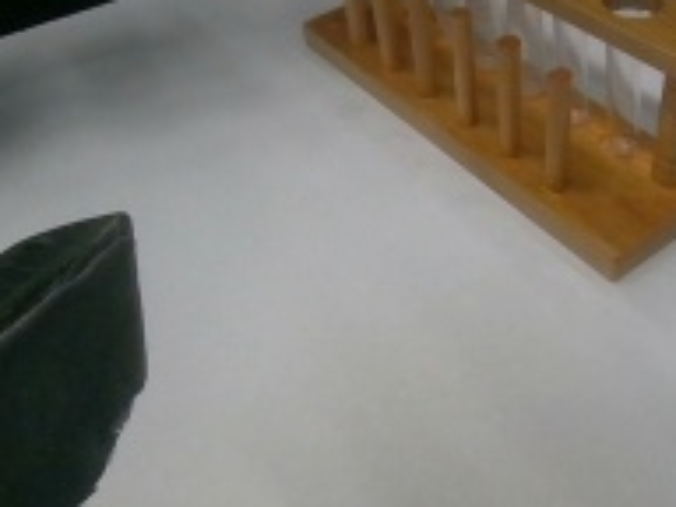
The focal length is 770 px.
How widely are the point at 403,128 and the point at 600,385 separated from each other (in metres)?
0.17

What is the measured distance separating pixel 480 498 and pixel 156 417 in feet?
0.39

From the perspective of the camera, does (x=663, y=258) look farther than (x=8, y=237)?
No

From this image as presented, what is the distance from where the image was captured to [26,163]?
0.41m

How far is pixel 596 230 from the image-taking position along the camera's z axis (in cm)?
29.2

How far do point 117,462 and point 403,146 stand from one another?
18.7 cm

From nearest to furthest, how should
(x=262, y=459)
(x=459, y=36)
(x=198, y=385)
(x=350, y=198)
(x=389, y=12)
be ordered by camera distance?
(x=262, y=459) < (x=198, y=385) < (x=459, y=36) < (x=350, y=198) < (x=389, y=12)

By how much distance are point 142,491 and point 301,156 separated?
172mm

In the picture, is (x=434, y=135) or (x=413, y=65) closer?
(x=434, y=135)

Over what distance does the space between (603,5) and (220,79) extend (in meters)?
0.23

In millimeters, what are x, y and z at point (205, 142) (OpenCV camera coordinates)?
(-65, -57, 396)

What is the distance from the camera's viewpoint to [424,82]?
364 millimetres

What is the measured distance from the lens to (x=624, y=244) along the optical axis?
286 mm

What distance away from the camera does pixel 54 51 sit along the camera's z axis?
1.582 feet

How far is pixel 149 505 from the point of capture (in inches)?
10.39

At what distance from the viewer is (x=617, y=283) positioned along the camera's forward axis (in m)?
0.29

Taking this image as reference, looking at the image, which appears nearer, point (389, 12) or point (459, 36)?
point (459, 36)

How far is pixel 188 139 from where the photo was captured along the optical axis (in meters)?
0.40

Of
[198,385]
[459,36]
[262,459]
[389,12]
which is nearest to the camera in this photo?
[262,459]

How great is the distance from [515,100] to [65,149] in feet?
0.77

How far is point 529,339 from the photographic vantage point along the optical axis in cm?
28.1

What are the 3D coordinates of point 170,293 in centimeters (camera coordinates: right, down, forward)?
(-6.7, 1.6, 32.7)

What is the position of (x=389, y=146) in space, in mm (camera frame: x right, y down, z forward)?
(26, -53, 371)
